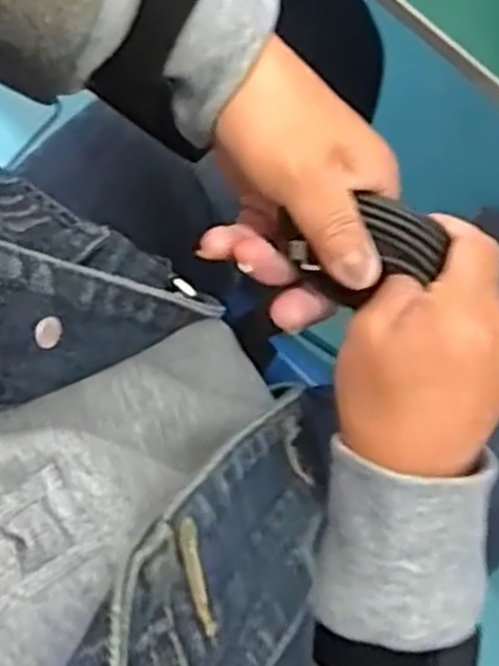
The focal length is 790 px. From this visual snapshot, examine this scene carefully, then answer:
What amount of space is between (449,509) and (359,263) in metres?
0.092

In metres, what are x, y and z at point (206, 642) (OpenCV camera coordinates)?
(-0.009, 0.075, 0.220)

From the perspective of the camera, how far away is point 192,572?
0.222 metres

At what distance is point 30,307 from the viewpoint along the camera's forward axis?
0.685 feet

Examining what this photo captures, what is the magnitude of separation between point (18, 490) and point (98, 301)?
0.053m

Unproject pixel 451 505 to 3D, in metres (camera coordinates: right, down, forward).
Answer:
(0.072, 0.059, 0.291)

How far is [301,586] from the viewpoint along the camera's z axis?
10.71 inches

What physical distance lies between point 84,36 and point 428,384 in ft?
0.571

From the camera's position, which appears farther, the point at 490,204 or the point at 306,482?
the point at 490,204

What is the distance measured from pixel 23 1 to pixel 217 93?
0.076m

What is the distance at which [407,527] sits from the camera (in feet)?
0.944

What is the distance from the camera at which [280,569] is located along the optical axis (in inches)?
10.64

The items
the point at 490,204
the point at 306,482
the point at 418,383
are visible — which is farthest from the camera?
the point at 490,204

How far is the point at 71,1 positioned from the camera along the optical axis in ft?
0.889

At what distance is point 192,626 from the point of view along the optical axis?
216mm

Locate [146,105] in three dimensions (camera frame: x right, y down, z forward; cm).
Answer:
(-4.4, -9.7, 32.9)

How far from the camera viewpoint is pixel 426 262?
29.9cm

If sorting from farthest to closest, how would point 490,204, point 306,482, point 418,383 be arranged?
point 490,204
point 306,482
point 418,383

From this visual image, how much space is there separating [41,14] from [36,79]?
0.105ft

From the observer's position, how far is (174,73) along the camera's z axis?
295 mm

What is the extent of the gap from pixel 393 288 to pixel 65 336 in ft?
0.432

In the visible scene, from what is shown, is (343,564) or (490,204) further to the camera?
(490,204)

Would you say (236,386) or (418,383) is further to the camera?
(236,386)
